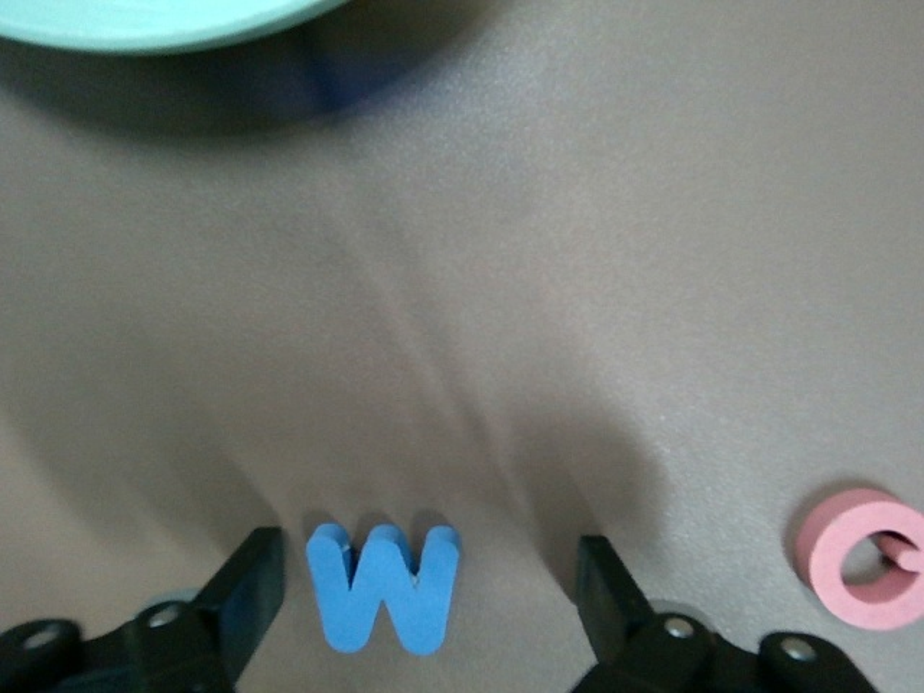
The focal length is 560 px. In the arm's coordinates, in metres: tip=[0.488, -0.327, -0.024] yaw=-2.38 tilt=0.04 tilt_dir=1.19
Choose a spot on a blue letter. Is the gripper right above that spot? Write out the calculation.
Blue letter: at (419, 598)
Where the gripper would land: (431, 564)
Error right in the image ≈ -0.001 m
Error up in the image ≈ 0.002 m
Image right, in the arm's axes = (cos(yaw), sin(yaw)) = (cos(-2.38), sin(-2.38)) = (-0.724, -0.690)
Image up, in the arm's axes = (-sin(yaw), cos(yaw)) = (0.690, -0.724)
Move = error right × image right + error up × image up = -0.001 × (-0.724, -0.690) + 0.002 × (0.690, -0.724) = (0.002, -0.001) m
Goal = tip + move = (0.488, -0.327) + (0.002, -0.001) = (0.490, -0.328) m
Length of the move = √(0.002² + (-0.001)²) = 0.002 m
Lined up (within 0.02 m)? 0.002 < 0.02, so yes
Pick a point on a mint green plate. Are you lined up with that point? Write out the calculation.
Mint green plate: at (84, 25)
Where the gripper would land: (431, 564)
Error right in the image ≈ -0.058 m
Error up in the image ≈ 0.131 m
Image right, in the arm's axes = (cos(yaw), sin(yaw)) = (cos(-2.38), sin(-2.38)) = (-0.724, -0.690)
Image up, in the arm's axes = (-sin(yaw), cos(yaw)) = (0.690, -0.724)
Move = error right × image right + error up × image up = -0.058 × (-0.724, -0.690) + 0.131 × (0.690, -0.724) = (0.132, -0.055) m
Goal = tip + move = (0.488, -0.327) + (0.132, -0.055) = (0.620, -0.382) m
Length of the move = √(0.132² + (-0.055)²) = 0.143 m
Lined up (within 0.02 m)? 0.143 ≥ 0.02, so no
